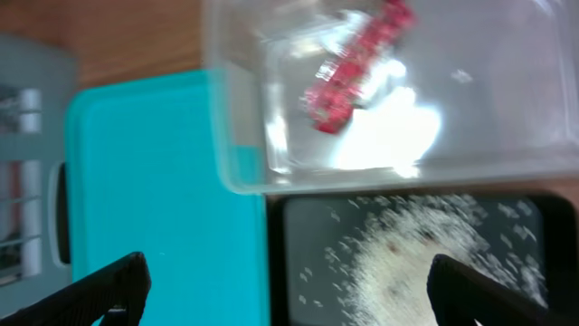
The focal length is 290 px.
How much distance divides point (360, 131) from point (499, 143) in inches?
5.20

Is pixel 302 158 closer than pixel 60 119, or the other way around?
pixel 302 158

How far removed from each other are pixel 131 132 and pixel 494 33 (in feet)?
1.457

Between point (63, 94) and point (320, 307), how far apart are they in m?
0.461

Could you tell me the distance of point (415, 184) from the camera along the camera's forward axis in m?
0.303

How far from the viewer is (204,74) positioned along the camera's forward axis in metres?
0.361

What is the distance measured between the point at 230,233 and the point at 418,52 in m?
0.295

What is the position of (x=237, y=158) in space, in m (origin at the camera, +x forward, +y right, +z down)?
(0.274, -0.046, -0.003)

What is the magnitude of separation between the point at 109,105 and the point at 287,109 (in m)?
0.268

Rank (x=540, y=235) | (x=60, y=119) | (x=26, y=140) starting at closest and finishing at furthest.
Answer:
(x=540, y=235) < (x=26, y=140) < (x=60, y=119)

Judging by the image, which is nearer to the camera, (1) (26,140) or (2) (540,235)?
(2) (540,235)

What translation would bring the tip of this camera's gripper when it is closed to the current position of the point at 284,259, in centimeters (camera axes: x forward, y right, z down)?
(25.0, -0.3, 7.9)

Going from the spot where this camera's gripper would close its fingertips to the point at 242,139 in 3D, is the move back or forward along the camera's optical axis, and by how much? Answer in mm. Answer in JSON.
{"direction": "forward", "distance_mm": 196}

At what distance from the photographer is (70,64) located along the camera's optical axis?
43.7cm

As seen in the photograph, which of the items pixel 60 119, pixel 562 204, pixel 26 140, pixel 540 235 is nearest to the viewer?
pixel 562 204

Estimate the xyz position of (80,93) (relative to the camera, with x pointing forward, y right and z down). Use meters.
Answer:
(0.418, -0.298, -0.098)

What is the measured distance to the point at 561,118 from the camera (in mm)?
265

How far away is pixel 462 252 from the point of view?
29.0cm

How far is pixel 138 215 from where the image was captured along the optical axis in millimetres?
406

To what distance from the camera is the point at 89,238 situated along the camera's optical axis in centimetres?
43.4

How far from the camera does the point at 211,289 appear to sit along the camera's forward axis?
1.227 feet

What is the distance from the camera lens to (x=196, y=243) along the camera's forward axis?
0.379 meters

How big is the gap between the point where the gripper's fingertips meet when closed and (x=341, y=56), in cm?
22.2

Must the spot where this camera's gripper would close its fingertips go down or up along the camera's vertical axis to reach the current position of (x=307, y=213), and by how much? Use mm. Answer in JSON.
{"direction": "down", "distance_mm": 24}

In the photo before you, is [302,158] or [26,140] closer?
[302,158]

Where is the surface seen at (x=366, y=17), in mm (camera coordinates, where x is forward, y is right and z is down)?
(262, 72, -129)

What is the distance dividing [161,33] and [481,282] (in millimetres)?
444
